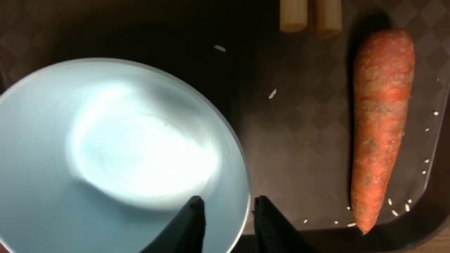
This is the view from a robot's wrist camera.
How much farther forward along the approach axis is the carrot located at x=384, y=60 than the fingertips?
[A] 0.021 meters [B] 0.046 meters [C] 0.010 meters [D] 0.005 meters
[B] 0.046 meters
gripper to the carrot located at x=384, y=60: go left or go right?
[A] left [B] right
[B] right
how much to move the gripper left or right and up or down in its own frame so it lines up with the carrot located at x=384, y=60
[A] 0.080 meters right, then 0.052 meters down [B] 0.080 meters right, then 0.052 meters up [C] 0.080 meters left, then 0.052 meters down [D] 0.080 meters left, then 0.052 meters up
[B] 0.080 meters right, then 0.052 meters up
